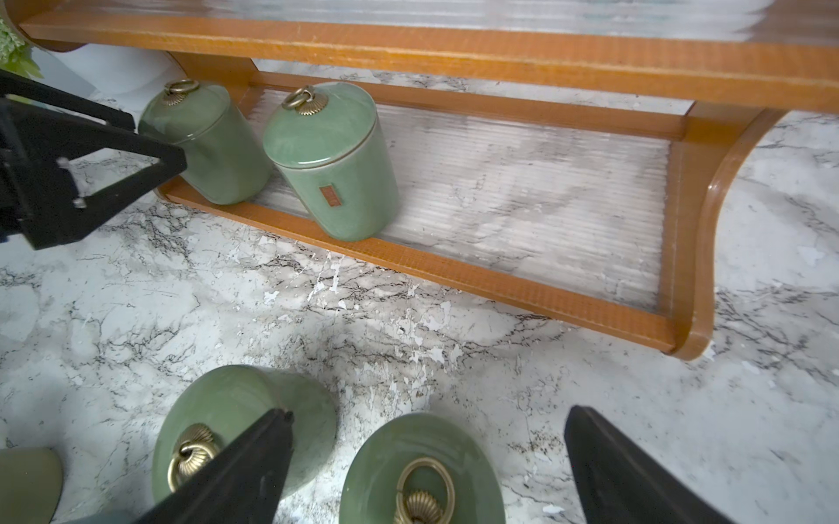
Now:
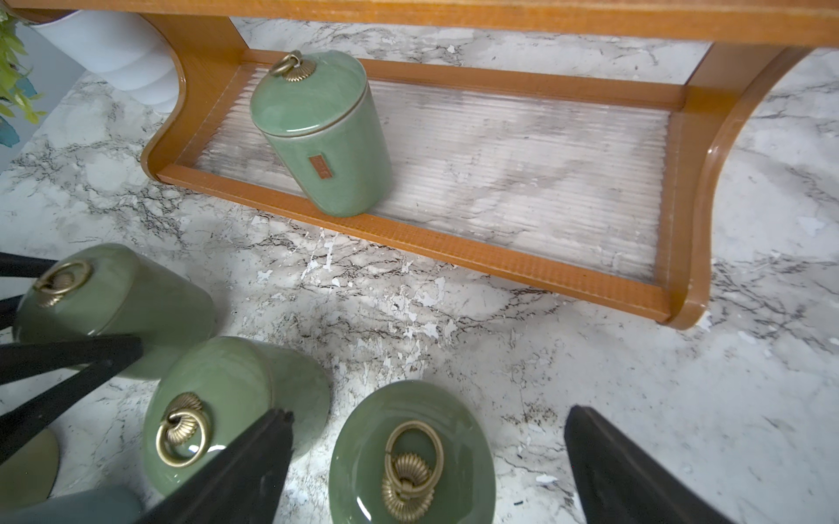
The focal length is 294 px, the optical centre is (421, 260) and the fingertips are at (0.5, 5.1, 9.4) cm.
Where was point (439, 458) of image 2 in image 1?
[450, 497]
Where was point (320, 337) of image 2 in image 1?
[327, 360]
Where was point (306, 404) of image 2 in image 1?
[312, 430]
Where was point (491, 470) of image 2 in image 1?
[500, 503]
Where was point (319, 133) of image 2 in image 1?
[330, 165]
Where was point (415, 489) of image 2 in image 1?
out of view
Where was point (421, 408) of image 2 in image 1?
[430, 441]
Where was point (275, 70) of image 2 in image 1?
[288, 104]
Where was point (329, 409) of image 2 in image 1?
[335, 434]
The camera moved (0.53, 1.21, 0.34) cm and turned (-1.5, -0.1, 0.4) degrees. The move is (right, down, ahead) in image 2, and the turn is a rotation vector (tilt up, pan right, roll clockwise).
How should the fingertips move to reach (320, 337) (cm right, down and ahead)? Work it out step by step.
Match in image 1: (327, 360)
Lens distortion: small, but non-square pixels can throw off triangulation
Depth by eye ~ 24.0 cm
Right of the camera ~ -8.2 cm
Down from the camera ~ 5.9 cm
Offset = (right, down, depth) - fingertips = (-8.2, 5.9, 24.0) - (0.5, 5.1, 9.4) = (-8.7, 0.8, 14.6) cm
Between the fingers? no
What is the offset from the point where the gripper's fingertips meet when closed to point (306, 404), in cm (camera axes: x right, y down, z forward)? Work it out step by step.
Match in image 1: (312, 430)
Lens distortion: small, but non-square pixels can throw off triangulation
Depth by eye ~ 18.4 cm
Right of the camera ~ -7.2 cm
Down from the camera ~ 8.5 cm
Offset = (right, down, depth) - fingertips = (-7.2, 8.5, 18.4) - (0.5, 5.1, 9.4) = (-7.7, 3.4, 9.0) cm
Between the fingers? no
